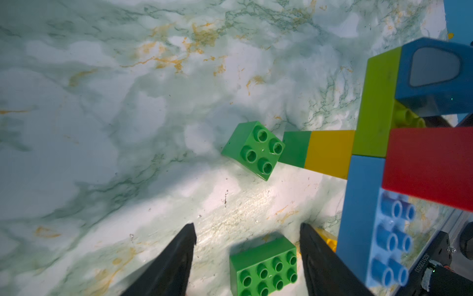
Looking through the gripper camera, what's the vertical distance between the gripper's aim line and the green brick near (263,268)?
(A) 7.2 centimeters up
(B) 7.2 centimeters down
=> (B)
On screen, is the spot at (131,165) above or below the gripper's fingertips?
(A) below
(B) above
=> (B)
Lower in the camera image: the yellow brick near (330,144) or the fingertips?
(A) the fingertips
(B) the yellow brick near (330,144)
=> (A)
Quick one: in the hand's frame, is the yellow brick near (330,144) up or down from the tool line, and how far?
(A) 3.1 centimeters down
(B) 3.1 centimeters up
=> (B)
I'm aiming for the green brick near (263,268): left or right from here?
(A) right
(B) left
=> (A)
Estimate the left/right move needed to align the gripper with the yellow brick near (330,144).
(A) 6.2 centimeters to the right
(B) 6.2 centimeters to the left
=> (A)
